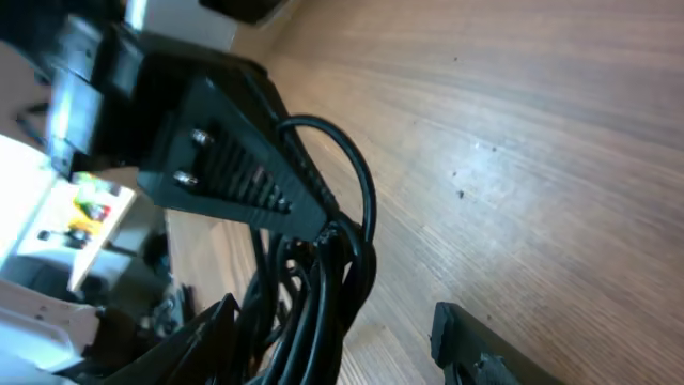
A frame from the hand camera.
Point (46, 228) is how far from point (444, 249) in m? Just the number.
2.576
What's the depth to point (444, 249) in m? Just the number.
0.306
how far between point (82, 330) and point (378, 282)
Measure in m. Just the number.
0.357
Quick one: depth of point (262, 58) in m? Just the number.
0.894
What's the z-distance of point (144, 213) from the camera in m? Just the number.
2.351
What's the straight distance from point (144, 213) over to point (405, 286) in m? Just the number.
2.459
